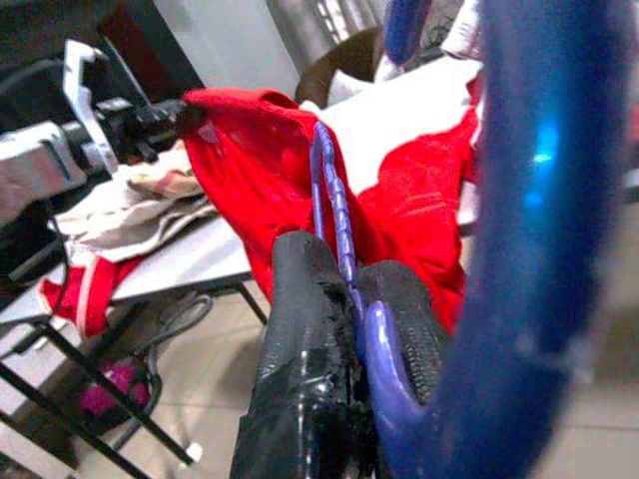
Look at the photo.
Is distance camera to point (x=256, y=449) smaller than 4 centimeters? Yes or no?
no
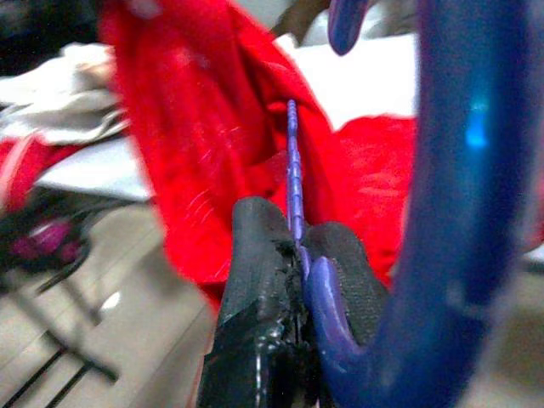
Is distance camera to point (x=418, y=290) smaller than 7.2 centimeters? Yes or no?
yes
